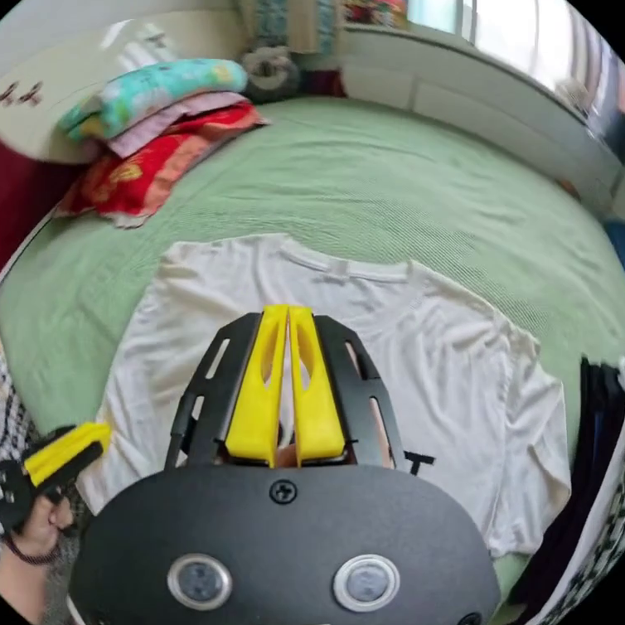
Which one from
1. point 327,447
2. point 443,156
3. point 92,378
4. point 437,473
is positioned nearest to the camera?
point 327,447

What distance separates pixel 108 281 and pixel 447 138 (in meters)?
1.187

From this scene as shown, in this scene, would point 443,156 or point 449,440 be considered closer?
point 449,440

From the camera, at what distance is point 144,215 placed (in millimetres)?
385

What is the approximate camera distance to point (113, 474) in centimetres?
16.7

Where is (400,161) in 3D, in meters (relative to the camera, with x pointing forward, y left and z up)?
(0.504, -0.233, 0.384)

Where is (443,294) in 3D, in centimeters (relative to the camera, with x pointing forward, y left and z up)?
(28.3, -17.4, 2.4)

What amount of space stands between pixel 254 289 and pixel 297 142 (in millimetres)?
517

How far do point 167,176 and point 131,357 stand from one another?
43.0cm

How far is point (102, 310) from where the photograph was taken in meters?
0.268

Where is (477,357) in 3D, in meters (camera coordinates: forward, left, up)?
(0.242, -0.203, -0.053)

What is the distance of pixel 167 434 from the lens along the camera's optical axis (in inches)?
7.69

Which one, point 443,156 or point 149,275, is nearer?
point 149,275

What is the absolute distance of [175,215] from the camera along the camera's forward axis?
37.9 cm

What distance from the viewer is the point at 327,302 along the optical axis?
0.892 ft

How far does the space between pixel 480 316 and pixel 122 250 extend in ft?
1.946

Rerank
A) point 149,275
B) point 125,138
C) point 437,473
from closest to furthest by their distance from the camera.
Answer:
1. point 437,473
2. point 149,275
3. point 125,138

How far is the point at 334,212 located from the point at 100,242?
48.3 centimetres

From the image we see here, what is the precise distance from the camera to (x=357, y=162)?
478 mm

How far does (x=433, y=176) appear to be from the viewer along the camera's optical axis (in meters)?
0.474

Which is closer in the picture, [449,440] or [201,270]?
[449,440]

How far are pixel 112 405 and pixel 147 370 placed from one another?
0.226 feet

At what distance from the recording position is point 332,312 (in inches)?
10.47
